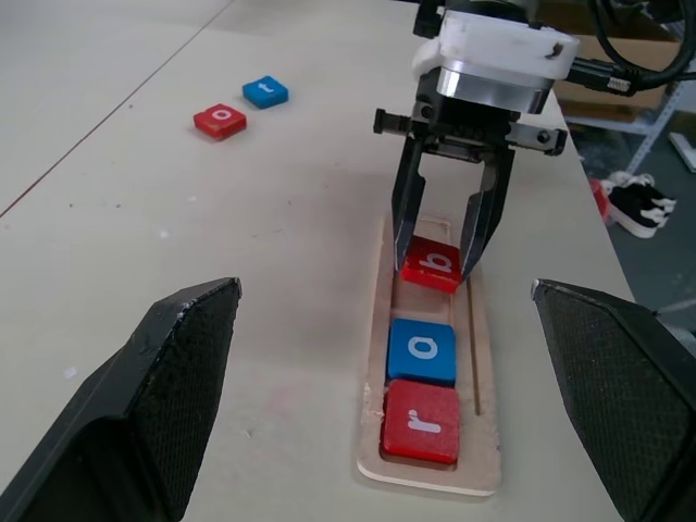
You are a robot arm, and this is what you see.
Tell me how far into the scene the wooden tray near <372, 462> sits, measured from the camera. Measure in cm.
16.9 cm
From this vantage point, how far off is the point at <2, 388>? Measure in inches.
6.9 in
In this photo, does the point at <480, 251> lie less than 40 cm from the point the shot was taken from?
yep
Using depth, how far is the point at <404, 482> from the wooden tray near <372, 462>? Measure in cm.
1.4 cm
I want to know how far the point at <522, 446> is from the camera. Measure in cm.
18.0 cm
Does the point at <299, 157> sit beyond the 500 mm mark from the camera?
nope
